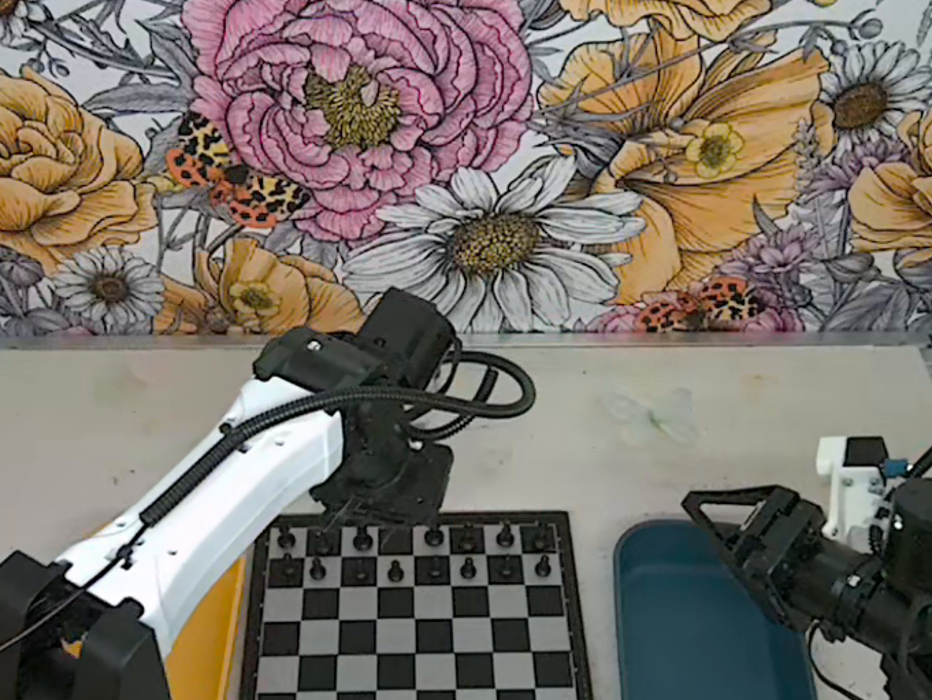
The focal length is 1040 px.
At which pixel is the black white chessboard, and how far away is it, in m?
(412, 669), 0.947 m
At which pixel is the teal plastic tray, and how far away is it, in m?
(716, 686), 0.932 m
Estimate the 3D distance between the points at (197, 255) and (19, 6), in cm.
31.7
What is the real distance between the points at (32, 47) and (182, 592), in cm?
68.6
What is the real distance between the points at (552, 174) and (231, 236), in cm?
36.0
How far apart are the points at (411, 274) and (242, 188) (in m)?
0.216
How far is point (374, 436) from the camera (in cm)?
65.9
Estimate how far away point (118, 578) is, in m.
0.520
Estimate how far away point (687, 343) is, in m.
1.283
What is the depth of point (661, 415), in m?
1.168
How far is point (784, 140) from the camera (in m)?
1.075
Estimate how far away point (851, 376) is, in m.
1.231
